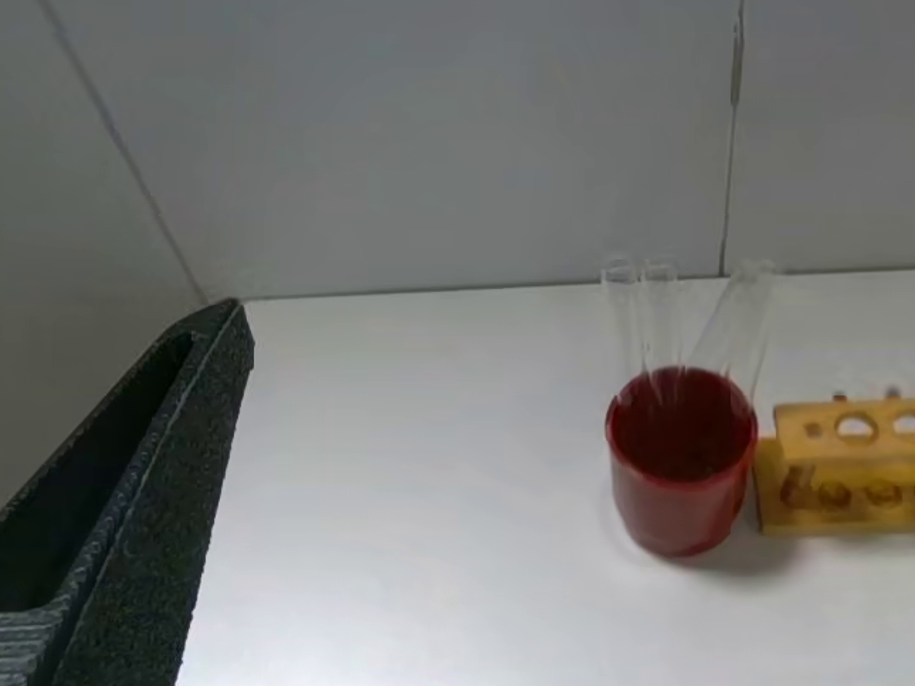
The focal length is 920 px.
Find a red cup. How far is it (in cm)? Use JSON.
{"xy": [678, 415], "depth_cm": 53.9}
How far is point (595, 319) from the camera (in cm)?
67.7
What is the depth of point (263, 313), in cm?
71.9
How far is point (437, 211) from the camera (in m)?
0.654
